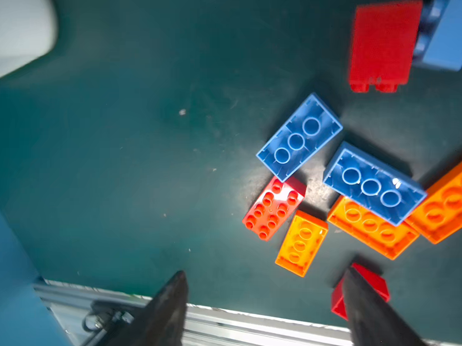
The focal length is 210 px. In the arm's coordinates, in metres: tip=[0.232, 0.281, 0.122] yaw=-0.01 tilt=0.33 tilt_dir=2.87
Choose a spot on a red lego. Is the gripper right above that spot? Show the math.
Red lego: at (275, 206)
Where the gripper would land: (294, 190)
Error right in the image: about -0.016 m
Error up in the image: about -0.017 m
Image right, in the arm's axes = (cos(yaw), sin(yaw)) = (cos(-0.01), sin(-0.01)) = (1.000, -0.010)
Image up, in the arm's axes = (-sin(yaw), cos(yaw)) = (0.010, 1.000)
Move = error right * image right + error up * image up = -0.016 * (1.000, -0.010) + (-0.017) * (0.010, 1.000) = (-0.016, -0.017) m
Target = tip + move = (0.232, 0.281) + (-0.016, -0.017) = (0.216, 0.264) m
Distance to move = sqrt((-0.016)^2 + (-0.017)^2) = 0.023 m
Lined up (within 0.02 m)? 0.023 >= 0.02, so no
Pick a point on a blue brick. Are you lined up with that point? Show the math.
Blue brick: at (312, 125)
Where the gripper would land: (294, 190)
Error right in the image: about 0.010 m
Error up in the image: about 0.052 m
Image right, in the arm's axes = (cos(yaw), sin(yaw)) = (cos(-0.01), sin(-0.01)) = (1.000, -0.010)
Image up, in the arm's axes = (-sin(yaw), cos(yaw)) = (0.010, 1.000)
Move = error right * image right + error up * image up = 0.010 * (1.000, -0.010) + 0.052 * (0.010, 1.000) = (0.011, 0.052) m
Target = tip + move = (0.232, 0.281) + (0.011, 0.052) = (0.243, 0.333) m
Distance to move = sqrt(0.011^2 + 0.052^2) = 0.053 m
Lined up (within 0.02 m)? 0.053 >= 0.02, so no
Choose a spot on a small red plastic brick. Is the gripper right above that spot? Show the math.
Small red plastic brick: at (385, 26)
Where the gripper would land: (294, 190)
Error right in the image: about 0.046 m
Error up in the image: about 0.108 m
Image right, in the arm's axes = (cos(yaw), sin(yaw)) = (cos(-0.01), sin(-0.01)) = (1.000, -0.010)
Image up, in the arm's axes = (-sin(yaw), cos(yaw)) = (0.010, 1.000)
Move = error right * image right + error up * image up = 0.046 * (1.000, -0.010) + 0.108 * (0.010, 1.000) = (0.047, 0.108) m
Target = tip + move = (0.232, 0.281) + (0.047, 0.108) = (0.279, 0.389) m
Distance to move = sqrt(0.047^2 + 0.108^2) = 0.118 m
Lined up (within 0.02 m)? 0.118 >= 0.02, so no
